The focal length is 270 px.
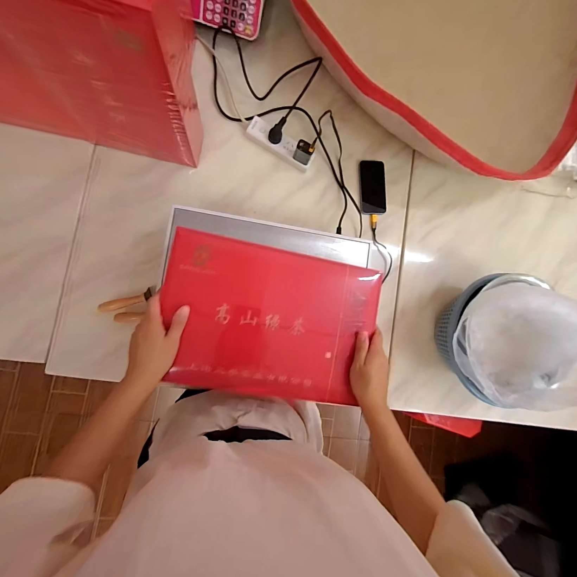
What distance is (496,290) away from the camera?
0.567 meters

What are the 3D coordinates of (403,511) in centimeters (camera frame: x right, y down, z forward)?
(15.4, 29.9, 36.5)

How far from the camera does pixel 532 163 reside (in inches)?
29.65

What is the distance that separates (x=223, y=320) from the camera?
16.90 inches

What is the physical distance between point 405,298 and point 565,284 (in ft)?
1.715

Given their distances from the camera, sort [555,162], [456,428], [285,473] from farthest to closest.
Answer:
[456,428], [555,162], [285,473]

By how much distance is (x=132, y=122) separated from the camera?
23.18 inches

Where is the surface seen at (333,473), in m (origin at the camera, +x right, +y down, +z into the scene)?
(0.051, 0.210, 0.308)

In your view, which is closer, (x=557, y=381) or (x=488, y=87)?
(x=557, y=381)

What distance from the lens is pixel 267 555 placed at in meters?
0.210

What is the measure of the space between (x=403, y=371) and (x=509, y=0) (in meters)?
1.045

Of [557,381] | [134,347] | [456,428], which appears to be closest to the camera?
[134,347]

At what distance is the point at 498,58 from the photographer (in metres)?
0.780

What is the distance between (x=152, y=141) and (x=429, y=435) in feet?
6.019

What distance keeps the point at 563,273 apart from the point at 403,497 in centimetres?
87.4

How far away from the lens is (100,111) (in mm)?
542

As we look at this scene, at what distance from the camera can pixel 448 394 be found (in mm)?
736

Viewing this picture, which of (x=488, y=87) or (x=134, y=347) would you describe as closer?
(x=134, y=347)

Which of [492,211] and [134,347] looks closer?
[134,347]

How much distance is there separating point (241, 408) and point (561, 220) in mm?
1071

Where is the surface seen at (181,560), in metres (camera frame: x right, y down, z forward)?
(-0.078, 0.199, 0.198)

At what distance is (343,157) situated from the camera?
728mm

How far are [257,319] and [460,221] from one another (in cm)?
68.1
